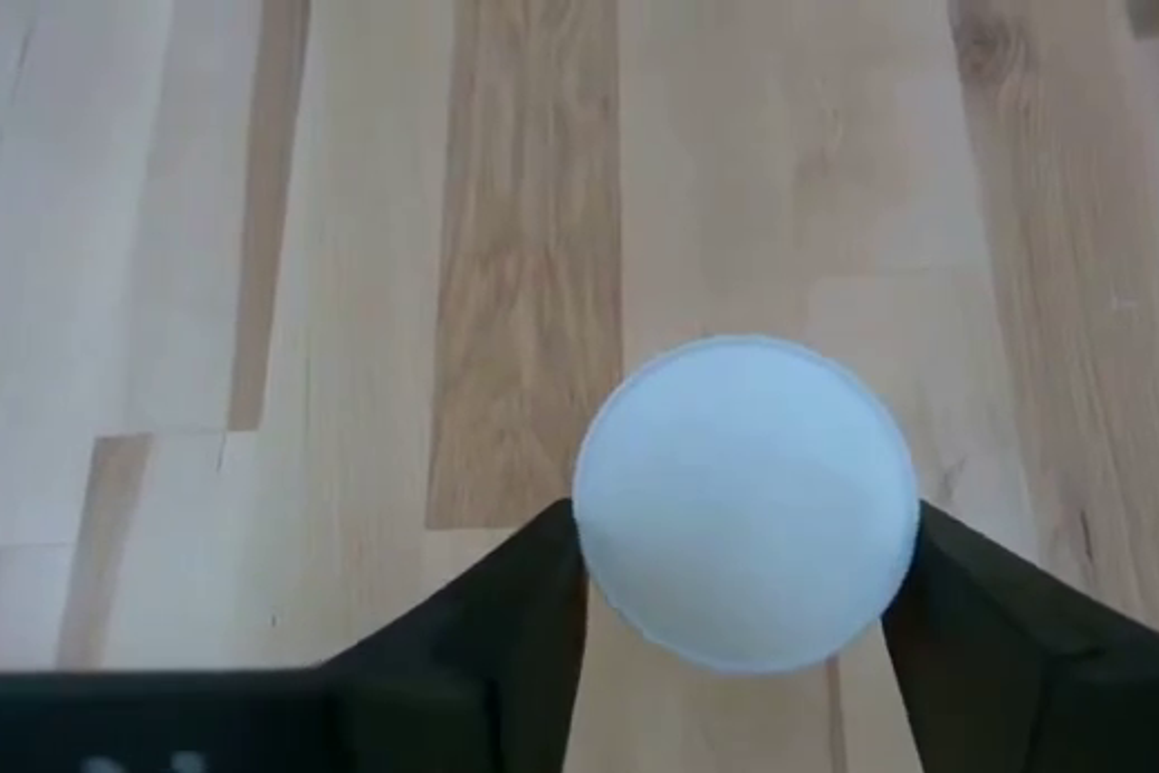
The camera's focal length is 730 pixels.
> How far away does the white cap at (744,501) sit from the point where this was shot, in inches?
4 inches
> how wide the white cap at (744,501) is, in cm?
4 centimetres
